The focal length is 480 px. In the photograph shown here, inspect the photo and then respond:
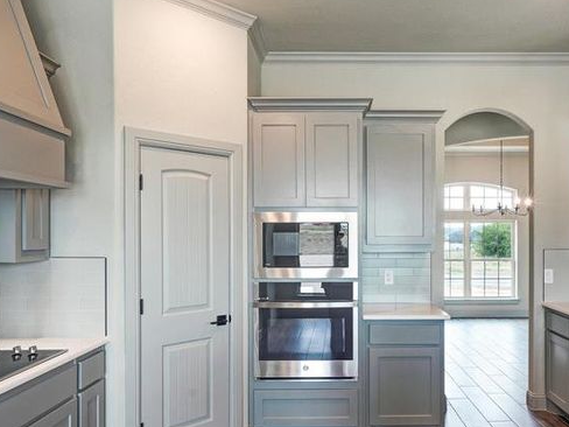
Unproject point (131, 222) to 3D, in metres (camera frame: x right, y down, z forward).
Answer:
(-0.85, 0.06, 2.86)

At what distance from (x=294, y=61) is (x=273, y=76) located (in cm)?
21

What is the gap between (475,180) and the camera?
847 cm

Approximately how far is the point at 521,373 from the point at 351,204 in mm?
2973

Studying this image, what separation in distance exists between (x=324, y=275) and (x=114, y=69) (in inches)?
70.2

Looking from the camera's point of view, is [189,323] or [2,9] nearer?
[2,9]

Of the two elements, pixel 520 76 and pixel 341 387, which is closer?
pixel 341 387

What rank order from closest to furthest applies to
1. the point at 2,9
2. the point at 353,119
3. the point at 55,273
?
1. the point at 2,9
2. the point at 55,273
3. the point at 353,119

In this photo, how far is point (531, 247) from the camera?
3796 mm

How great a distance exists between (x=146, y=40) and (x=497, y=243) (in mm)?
7437

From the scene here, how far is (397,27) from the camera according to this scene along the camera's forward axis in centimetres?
350

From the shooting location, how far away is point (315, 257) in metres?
3.33

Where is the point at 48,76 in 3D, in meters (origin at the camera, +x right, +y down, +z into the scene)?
(-1.27, -0.74, 2.87)

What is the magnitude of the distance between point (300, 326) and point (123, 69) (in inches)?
75.6

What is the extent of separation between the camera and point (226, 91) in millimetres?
3344

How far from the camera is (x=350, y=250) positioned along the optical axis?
3300 mm

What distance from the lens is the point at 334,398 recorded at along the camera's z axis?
10.8ft

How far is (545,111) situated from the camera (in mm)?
3851

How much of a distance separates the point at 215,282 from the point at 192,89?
124 centimetres

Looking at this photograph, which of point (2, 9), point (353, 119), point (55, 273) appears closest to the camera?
point (2, 9)

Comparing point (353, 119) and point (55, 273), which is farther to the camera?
point (353, 119)

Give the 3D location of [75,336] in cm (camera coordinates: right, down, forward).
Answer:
(-115, 69, 280)

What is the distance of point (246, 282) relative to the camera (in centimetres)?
330
